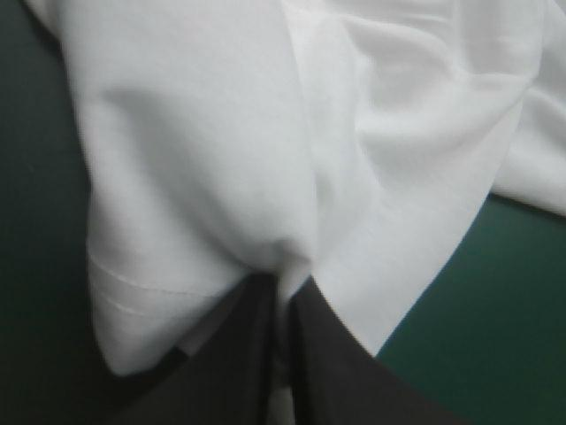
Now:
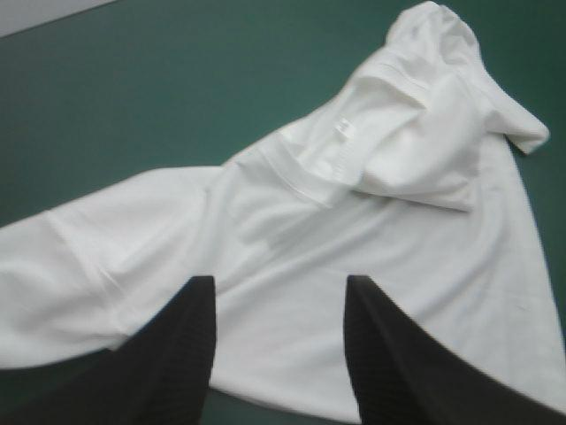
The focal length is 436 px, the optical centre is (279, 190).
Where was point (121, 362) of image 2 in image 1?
on the gripper
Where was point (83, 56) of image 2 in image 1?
out of view
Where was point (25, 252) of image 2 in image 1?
out of view
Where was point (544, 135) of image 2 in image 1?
out of view
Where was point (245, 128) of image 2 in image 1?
out of view
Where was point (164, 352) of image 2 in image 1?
on the gripper
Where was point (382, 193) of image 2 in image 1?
out of view
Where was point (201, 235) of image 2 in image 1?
out of view
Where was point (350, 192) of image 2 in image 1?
out of view
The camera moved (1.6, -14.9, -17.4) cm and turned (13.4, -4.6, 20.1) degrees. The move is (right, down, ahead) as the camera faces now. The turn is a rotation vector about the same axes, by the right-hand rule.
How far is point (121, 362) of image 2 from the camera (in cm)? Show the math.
In image 1: it moves with the camera, so can't triangulate
Depth by eye ≈ 7.6 cm
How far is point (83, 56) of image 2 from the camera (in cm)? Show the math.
In image 1: out of view, so can't triangulate
Depth by eye ≈ 42.4 cm
